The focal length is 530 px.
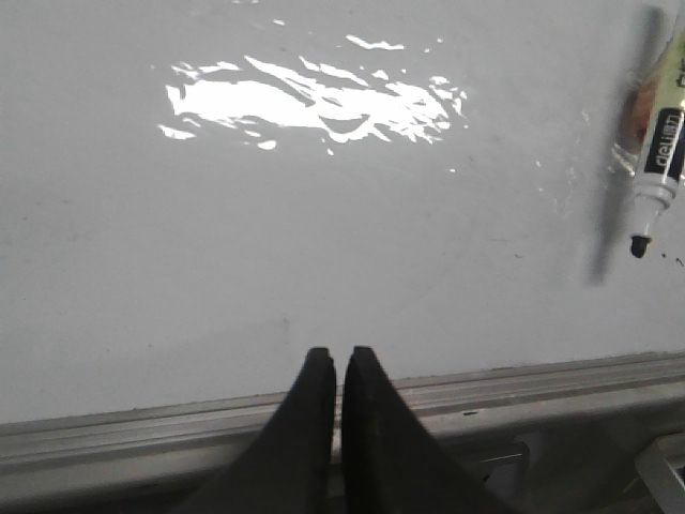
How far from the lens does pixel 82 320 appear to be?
15.4cm

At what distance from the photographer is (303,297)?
0.174 m

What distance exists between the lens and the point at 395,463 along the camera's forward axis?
0.235 feet

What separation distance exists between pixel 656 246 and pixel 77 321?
0.721ft

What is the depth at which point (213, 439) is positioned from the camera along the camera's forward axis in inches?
5.99

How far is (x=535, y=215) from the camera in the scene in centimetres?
20.7

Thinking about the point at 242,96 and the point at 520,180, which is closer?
the point at 242,96

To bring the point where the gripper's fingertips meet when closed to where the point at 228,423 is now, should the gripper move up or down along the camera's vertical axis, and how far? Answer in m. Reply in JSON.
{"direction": "down", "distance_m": 0.021}

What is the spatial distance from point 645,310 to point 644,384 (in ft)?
0.099

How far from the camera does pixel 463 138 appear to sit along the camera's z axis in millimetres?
202

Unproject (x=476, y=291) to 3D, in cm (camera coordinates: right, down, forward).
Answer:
(4.9, 2.1, 19.4)

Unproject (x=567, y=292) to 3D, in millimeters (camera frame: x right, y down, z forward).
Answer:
(87, 22, 206)

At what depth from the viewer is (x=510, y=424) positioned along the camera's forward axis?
18.1 centimetres

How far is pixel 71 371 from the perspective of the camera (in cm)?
15.1

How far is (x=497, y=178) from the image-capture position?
20.4 cm

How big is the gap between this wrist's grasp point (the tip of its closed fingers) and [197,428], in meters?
0.058

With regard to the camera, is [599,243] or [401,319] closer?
[401,319]

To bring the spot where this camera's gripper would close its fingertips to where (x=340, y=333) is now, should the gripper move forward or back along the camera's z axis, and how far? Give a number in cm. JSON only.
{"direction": "forward", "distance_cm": 6.0}

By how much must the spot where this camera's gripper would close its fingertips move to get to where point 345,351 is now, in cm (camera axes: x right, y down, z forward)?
(0.1, 0.5, 5.7)

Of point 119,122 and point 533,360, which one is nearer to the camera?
point 119,122

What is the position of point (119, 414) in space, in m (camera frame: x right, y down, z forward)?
(-0.062, 0.050, 0.148)

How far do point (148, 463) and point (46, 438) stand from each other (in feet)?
0.089

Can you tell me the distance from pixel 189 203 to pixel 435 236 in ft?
0.283

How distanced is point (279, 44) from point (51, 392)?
0.427 feet

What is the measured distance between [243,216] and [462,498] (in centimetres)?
12.4
